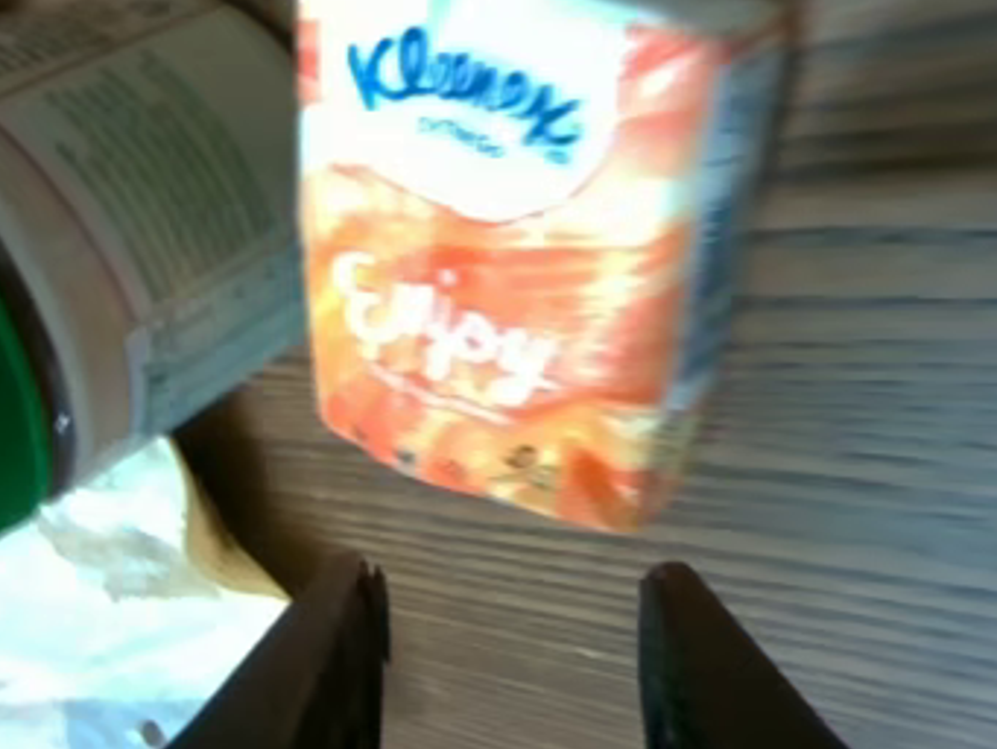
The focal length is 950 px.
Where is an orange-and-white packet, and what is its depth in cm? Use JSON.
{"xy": [539, 86], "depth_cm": 10.1}
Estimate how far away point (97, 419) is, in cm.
11.9
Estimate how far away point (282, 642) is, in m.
0.073
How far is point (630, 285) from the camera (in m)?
0.108
